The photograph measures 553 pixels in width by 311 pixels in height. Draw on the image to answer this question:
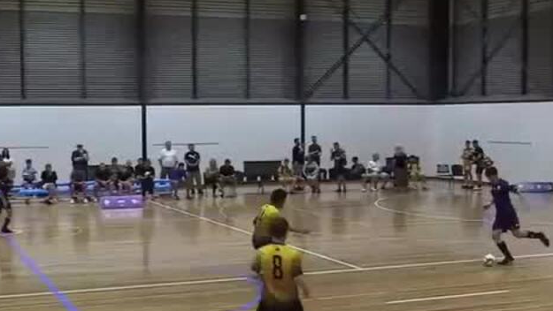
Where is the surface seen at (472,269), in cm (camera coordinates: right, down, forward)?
(316, 186, 1397)

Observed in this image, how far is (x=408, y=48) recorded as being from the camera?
114ft

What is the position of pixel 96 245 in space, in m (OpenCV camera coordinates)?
(-3.56, 1.77, 16.84)

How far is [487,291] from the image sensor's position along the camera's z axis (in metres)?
12.2

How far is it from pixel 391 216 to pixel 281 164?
9121 millimetres

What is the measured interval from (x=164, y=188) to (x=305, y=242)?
11016 millimetres

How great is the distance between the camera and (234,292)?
1221 cm

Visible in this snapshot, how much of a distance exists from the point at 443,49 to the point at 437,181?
5.45 m

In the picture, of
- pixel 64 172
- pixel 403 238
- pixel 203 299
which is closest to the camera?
pixel 203 299

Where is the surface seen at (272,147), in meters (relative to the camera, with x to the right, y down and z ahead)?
(-0.17, -0.27, 32.44)

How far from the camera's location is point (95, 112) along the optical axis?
97.9 feet

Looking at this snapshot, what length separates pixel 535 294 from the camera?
473 inches

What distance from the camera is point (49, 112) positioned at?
1155 inches

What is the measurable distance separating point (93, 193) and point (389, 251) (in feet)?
46.9

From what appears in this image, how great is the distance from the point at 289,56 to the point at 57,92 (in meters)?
8.86

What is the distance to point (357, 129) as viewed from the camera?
3378cm

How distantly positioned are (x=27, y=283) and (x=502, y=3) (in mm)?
24162

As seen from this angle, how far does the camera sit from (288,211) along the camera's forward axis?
2270cm

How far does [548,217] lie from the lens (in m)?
21.8

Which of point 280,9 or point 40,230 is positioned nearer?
point 40,230

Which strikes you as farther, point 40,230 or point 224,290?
point 40,230

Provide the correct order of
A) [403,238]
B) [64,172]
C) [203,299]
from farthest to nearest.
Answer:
[64,172] → [403,238] → [203,299]
